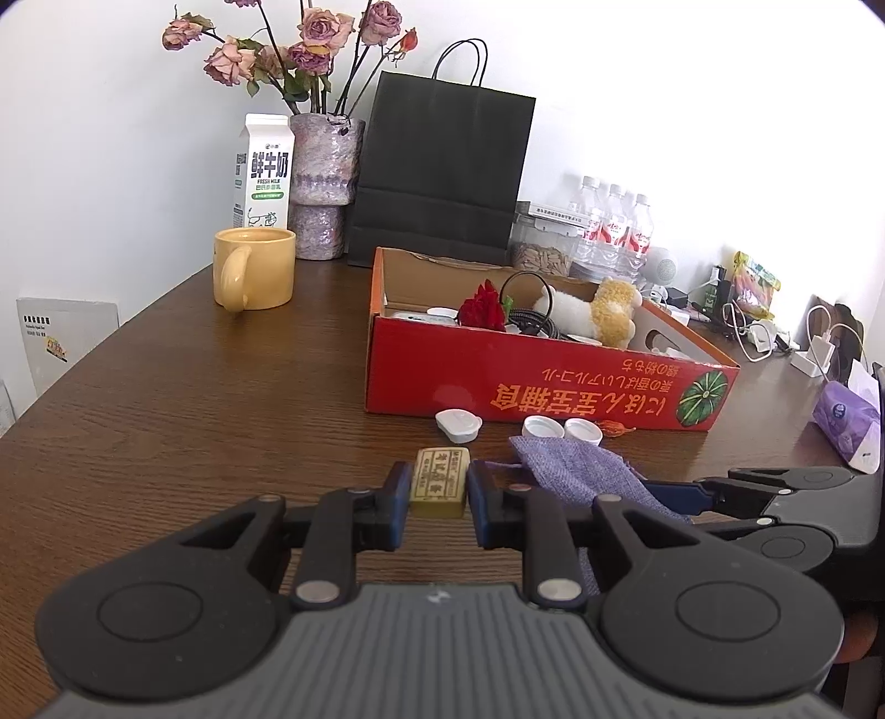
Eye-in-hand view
Question: Suppose you skip the white flip cap near (458, 424) except when it is nearer the camera than the yellow mug. Do you skip the white flip cap near (458, 424)?
a) yes
b) no
Answer: b

Question: Is the sign of range_to(the small yellow-green block near (439, 481)) minus range_to(the yellow mug) positive or negative?
a) negative
b) positive
Answer: a

Question: Is the strip of image to the left of the yellow mug wider than the strip to its right?
a) yes
b) no
Answer: b

Question: Which way, left or right, should you tell someone standing behind the camera and facing the same way to turn so the yellow mug is straight ahead?
a) right
b) left
Answer: b

Question: Someone says the white flip cap near (458, 424) is farther from the camera than the small yellow-green block near (439, 481). Are they right?
a) yes
b) no
Answer: a

Question: If the robot shifts sideways to the camera's left, does it go away from or toward the milk carton near (264, 168)?
a) away from
b) toward
Answer: b

